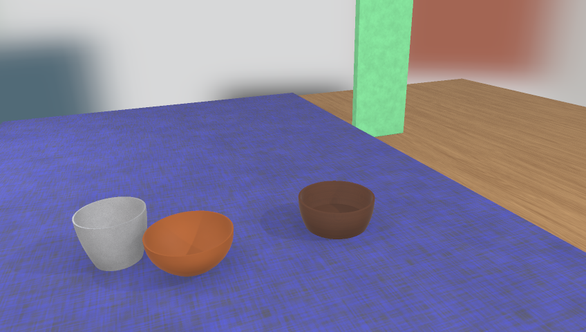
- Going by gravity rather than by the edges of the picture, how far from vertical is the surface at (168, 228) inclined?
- about 17°
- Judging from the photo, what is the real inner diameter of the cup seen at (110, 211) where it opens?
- about 3.0 in
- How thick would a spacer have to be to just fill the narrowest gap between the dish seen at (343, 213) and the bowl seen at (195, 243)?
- about 3.9 in
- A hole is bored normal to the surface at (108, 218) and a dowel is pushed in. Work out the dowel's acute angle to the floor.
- about 10°
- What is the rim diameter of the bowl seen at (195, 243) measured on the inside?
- about 3.8 in
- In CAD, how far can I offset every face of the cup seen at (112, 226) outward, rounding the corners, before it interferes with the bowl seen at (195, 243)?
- about 0.3 in
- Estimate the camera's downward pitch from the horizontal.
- about 22°
